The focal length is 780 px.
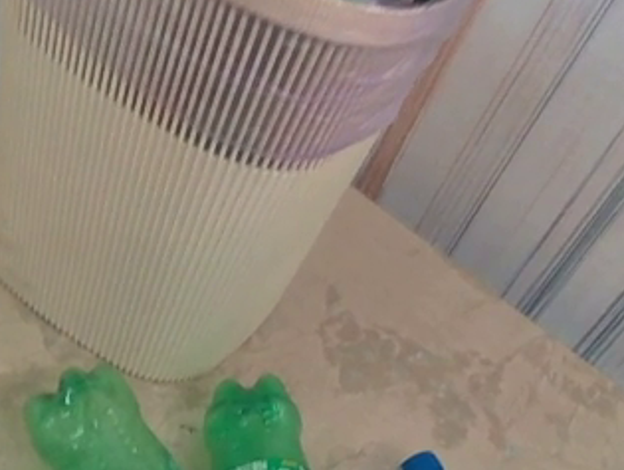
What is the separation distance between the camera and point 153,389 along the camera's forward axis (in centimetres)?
52.5

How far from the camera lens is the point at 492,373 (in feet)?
2.207

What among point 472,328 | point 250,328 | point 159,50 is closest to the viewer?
point 159,50

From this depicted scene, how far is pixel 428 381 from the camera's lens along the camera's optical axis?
632 millimetres

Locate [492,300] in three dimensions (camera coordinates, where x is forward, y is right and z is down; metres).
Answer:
(0.755, 0.177, 0.064)

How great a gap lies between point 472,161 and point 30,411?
1.746 ft

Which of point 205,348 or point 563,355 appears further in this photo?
point 563,355

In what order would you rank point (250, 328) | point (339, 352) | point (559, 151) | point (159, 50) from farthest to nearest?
point (559, 151), point (339, 352), point (250, 328), point (159, 50)

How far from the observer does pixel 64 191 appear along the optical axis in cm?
45.8

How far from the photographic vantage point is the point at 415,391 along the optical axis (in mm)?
618

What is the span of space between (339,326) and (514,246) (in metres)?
0.266

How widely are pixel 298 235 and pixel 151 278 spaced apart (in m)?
0.098

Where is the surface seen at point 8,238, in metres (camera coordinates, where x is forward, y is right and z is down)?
(0.515, -0.201, 0.003)

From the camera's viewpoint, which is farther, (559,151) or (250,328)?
(559,151)

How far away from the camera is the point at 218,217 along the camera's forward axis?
429mm

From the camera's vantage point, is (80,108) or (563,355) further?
(563,355)

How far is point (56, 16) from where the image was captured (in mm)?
399

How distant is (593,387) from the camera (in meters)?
0.713

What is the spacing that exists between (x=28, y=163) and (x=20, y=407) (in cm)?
15.0

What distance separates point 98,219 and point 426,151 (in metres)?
0.463

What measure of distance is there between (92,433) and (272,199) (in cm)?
16.0

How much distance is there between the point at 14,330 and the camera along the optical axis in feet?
1.699

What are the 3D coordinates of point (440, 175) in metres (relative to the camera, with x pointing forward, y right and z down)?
(0.837, 0.140, -0.064)
